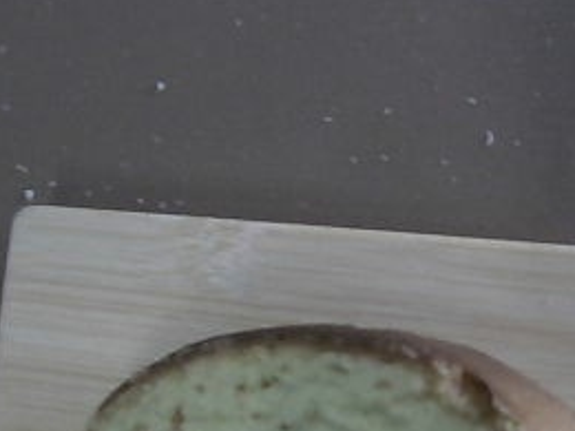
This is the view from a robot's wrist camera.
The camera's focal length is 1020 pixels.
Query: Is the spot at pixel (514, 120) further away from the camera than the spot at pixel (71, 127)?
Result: no
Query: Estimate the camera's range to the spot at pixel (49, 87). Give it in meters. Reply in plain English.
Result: Depth: 0.260m.
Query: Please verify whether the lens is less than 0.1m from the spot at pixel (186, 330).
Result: no
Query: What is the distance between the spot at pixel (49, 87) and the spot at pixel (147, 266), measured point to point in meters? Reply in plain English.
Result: Looks like 0.060m.
